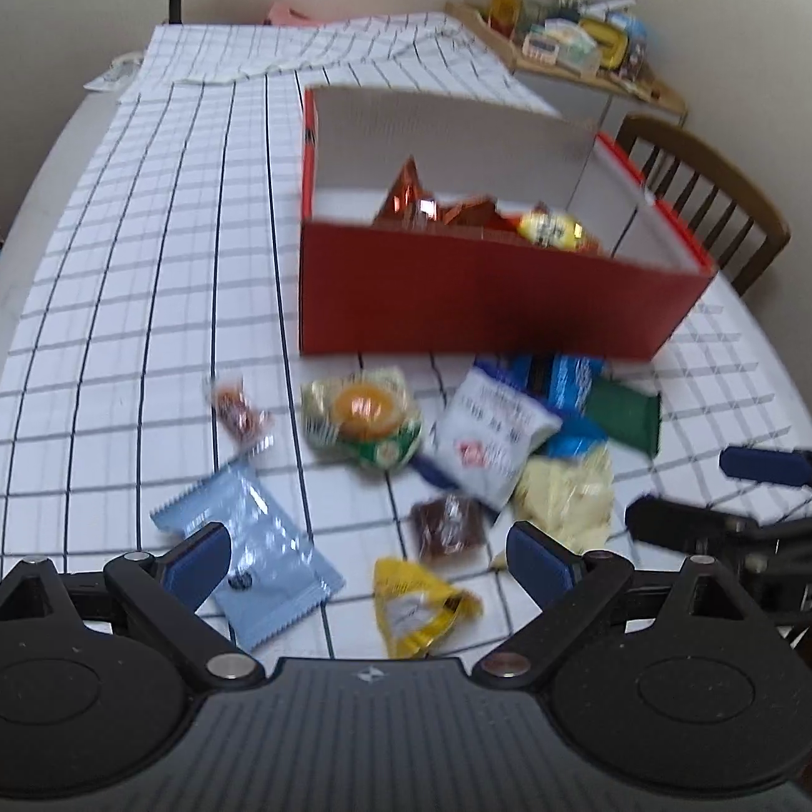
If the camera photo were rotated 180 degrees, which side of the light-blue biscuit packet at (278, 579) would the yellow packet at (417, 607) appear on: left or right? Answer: Left
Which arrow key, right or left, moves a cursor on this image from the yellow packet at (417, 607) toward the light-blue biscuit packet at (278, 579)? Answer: Left
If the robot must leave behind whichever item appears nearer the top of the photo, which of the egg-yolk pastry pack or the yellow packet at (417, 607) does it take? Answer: The yellow packet
